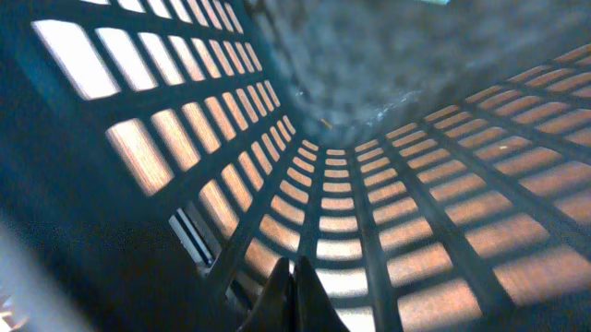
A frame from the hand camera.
Please give distance of the spot at pixel (x=241, y=39) from the spot at pixel (x=473, y=88). In centimeters, please.
Answer: 21.7
How far does the spot at pixel (x=282, y=76) lie from the point of view of this shot? In centimeters, please.
Answer: 29.4
Tell me the distance from the camera to the spot at pixel (x=386, y=21). In centimeters, please.
Answer: 26.9
Work out how far the spot at pixel (x=466, y=101) is from the camera's viewpoint. In centimeters, please.
Answer: 27.5
